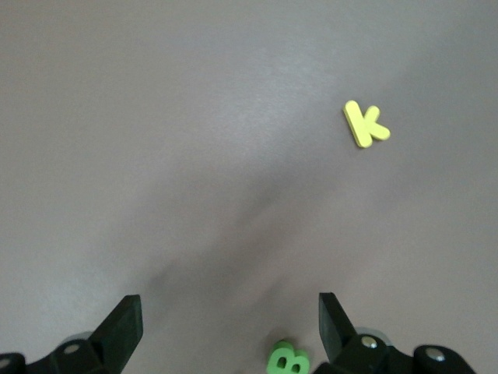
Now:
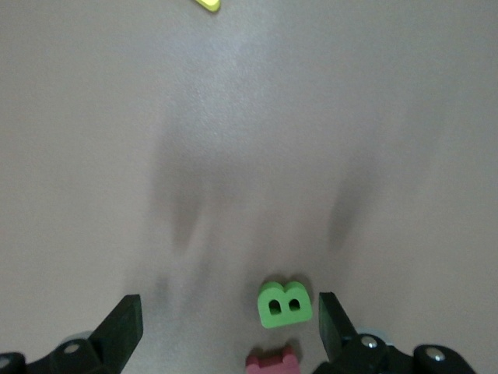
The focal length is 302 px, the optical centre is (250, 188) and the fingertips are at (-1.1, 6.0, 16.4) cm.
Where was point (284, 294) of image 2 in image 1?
[293, 357]
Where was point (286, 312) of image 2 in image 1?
[288, 370]
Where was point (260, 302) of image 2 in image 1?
[273, 355]
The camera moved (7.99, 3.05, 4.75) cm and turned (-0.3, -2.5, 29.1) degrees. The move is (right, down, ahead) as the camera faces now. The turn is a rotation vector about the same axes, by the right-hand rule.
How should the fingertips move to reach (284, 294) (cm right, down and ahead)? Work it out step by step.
Same point in image 1: (293, 357)
Lens distortion: small
With the camera's turn undone = (293, 357) rotated by (0.3, 2.5, -29.1) degrees = (383, 311)
Shift in x = 383 - 284 = 99 px
Pixels from centre = 383 - 250 = 133 px
Depth = (focal length * move right - pixels from centre * move ahead) / shift = (302 * 7.99 - 133 * 4.75) / 99 = (2412.98 - 631.75) / 99 = 1781.23 / 99 = 18.0 cm
Right of the camera = (x - centre x) * depth / focal length = (284 - 250) * 18.0 / 302 = 2.0 cm
Down from the camera = (y - centre y) * depth / focal length = (294 - 188) * 18.0 / 302 = 6.3 cm
From the fingertips = (right, down, depth) - fingertips = (2.0, 6.3, 18.0) - (-1.1, 6.0, 16.4) = (3.1, 0.3, 1.6) cm
Is that point where the fingertips would close? no
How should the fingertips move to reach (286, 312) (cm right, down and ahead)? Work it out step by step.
Same point in image 1: (288, 370)
Lens distortion: small
With the camera's turn undone = (288, 370) rotated by (0.3, 2.5, -29.1) degrees = (385, 325)
Shift in x = 385 - 286 = 99 px
Pixels from centre = 385 - 250 = 135 px
Depth = (focal length * move right - pixels from centre * move ahead) / shift = (302 * 7.99 - 135 * 4.75) / 99 = (2412.98 - 641.25) / 99 = 1771.73 / 99 = 17.9 cm
Right of the camera = (x - centre x) * depth / focal length = (286 - 250) * 17.9 / 302 = 2.1 cm
Down from the camera = (y - centre y) * depth / focal length = (312 - 188) * 17.9 / 302 = 7.3 cm
From the fingertips = (right, down, depth) - fingertips = (2.1, 7.3, 17.9) - (-1.1, 6.0, 16.4) = (3.2, 1.3, 1.5) cm
Is that point where the fingertips would close? maybe
